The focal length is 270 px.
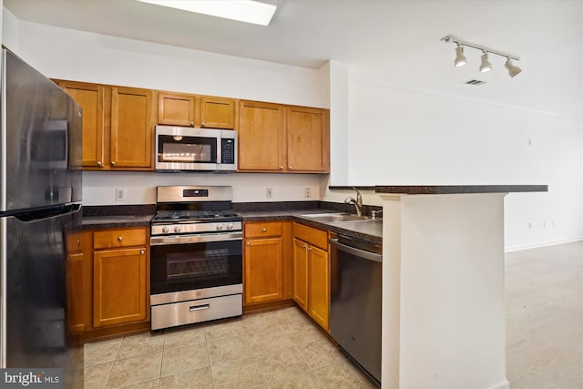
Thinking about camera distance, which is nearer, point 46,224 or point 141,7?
point 46,224

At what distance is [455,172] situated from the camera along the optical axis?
4.33m

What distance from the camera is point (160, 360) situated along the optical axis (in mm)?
1890

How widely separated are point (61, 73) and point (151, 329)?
241cm

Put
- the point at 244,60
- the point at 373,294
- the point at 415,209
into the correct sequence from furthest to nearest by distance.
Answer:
the point at 244,60 → the point at 373,294 → the point at 415,209

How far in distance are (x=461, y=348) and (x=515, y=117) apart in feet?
17.0

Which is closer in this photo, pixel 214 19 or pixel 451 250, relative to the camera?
pixel 451 250

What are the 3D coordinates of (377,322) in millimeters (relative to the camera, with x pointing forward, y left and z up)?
(1504, -478, -708)

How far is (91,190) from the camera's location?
2568mm

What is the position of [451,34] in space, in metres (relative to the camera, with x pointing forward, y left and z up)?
(2.58, -1.52, 1.53)

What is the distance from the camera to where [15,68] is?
0.85 meters

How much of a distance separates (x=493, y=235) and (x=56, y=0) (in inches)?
137

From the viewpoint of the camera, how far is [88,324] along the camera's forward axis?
6.85ft

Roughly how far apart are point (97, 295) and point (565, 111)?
7767mm

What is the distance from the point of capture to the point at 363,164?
143 inches

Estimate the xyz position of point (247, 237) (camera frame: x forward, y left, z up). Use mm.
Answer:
(2529, 412, -400)

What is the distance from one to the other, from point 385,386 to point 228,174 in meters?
2.36

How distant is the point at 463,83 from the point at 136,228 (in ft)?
14.6

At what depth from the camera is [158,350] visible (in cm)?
201

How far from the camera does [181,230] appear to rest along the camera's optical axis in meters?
2.26

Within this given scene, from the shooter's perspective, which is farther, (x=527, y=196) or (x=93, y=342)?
(x=527, y=196)

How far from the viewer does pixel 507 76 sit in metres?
3.66

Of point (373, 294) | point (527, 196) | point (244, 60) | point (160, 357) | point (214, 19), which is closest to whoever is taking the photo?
point (373, 294)
